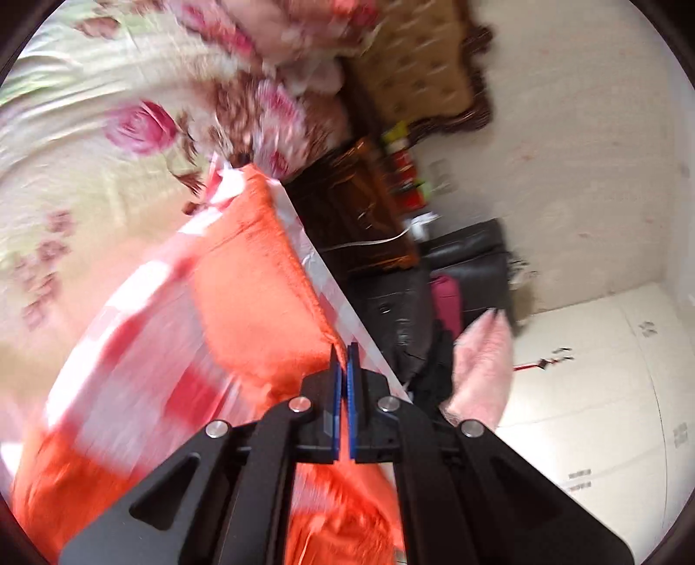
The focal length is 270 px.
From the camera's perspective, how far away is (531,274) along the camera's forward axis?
1.262 meters

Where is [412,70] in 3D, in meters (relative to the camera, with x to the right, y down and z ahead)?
(0.293, -0.960, 0.878)

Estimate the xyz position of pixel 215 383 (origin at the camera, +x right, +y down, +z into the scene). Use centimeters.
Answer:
(-13.3, 9.9, 24.0)

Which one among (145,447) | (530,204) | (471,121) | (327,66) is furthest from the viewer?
(530,204)

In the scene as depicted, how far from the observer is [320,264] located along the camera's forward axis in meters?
0.448

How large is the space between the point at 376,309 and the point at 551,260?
4.015 ft

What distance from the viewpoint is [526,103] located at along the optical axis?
845 millimetres

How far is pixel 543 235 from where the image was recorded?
4.064ft

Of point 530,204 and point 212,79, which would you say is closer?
point 212,79

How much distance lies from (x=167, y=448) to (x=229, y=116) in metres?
0.607

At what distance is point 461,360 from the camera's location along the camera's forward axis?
3.553 feet

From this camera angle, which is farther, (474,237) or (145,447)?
(474,237)

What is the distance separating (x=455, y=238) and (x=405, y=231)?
375 mm

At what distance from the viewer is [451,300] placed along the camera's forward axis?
1099 millimetres

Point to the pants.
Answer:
(256,283)

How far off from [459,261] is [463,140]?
24.15 inches

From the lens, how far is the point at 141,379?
0.174 metres

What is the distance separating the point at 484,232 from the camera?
1.198 m
